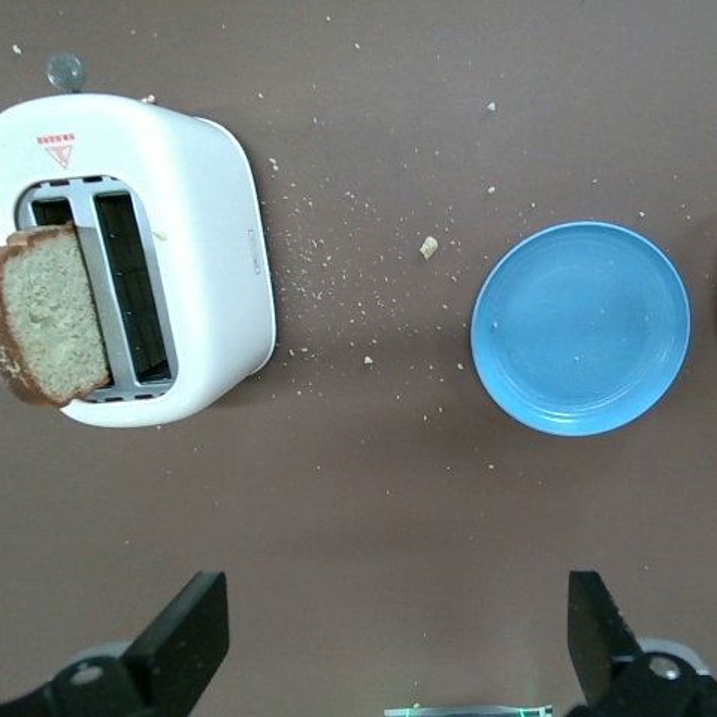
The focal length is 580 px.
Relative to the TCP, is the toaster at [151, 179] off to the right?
no

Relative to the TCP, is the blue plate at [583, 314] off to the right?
yes

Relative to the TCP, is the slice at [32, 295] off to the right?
no

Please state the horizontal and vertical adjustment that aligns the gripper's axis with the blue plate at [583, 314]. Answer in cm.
right 14.5 centimeters, up 7.6 centimeters

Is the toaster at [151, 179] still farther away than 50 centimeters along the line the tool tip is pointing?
no

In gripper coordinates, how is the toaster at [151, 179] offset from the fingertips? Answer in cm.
left 17.1 centimeters, up 16.1 centimeters, forward 21.5 centimeters

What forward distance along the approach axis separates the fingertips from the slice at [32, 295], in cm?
18.2 centimeters

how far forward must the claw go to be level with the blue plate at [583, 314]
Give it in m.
0.380 meters

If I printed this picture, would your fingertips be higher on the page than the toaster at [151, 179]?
no

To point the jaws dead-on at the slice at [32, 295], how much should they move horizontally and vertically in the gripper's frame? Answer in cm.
left 22.9 centimeters, up 8.8 centimeters

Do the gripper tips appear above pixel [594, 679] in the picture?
yes

